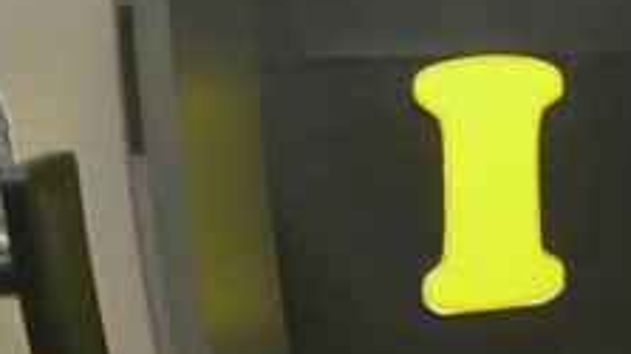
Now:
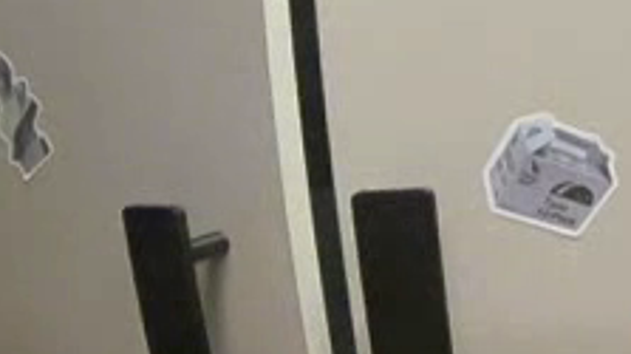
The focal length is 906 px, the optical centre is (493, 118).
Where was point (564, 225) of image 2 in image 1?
out of view
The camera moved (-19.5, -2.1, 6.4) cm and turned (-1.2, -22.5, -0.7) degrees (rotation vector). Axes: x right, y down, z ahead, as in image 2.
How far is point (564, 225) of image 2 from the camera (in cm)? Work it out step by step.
Match in image 1: out of view, so can't triangulate
Depth by eye ≈ 31.6 cm
